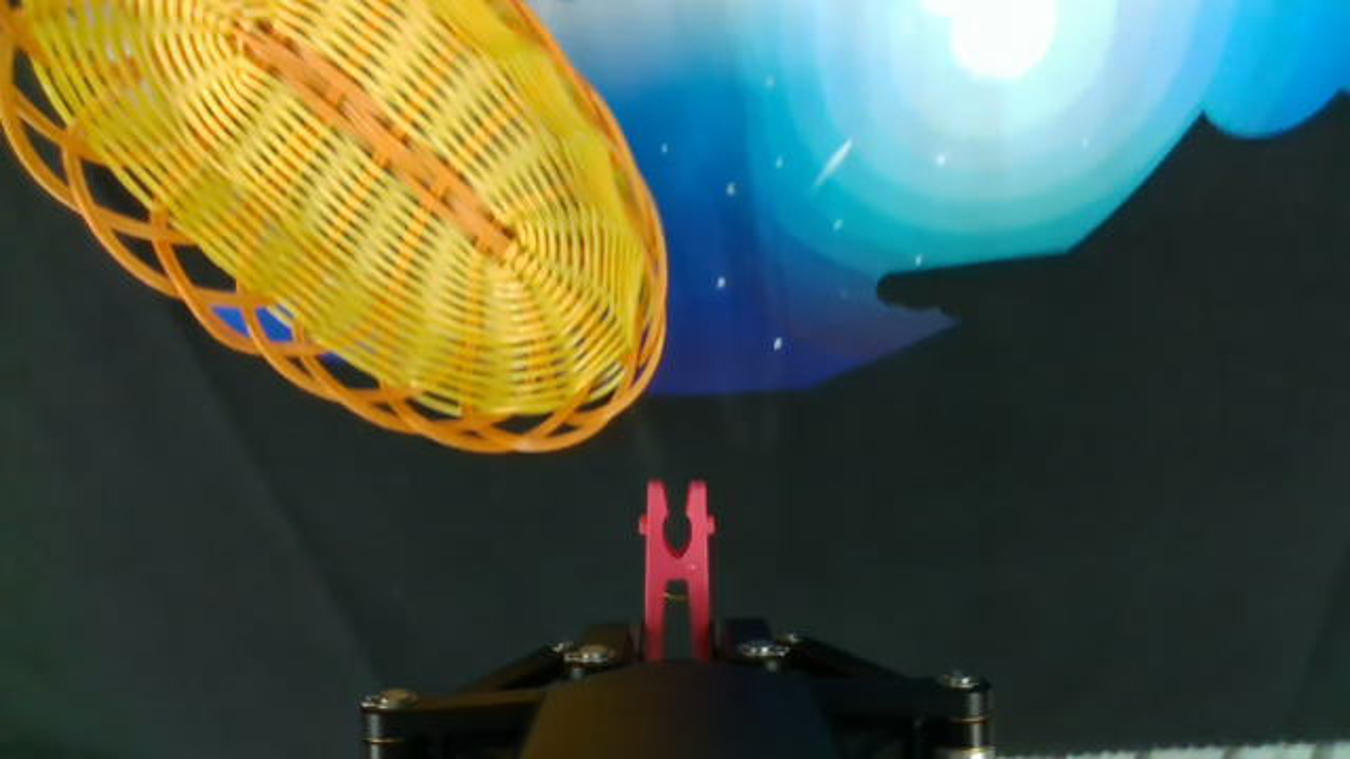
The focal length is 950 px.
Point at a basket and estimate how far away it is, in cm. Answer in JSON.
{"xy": [363, 146], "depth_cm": 30.1}
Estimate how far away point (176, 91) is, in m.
0.288
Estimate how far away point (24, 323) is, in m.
0.364
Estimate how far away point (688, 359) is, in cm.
35.2
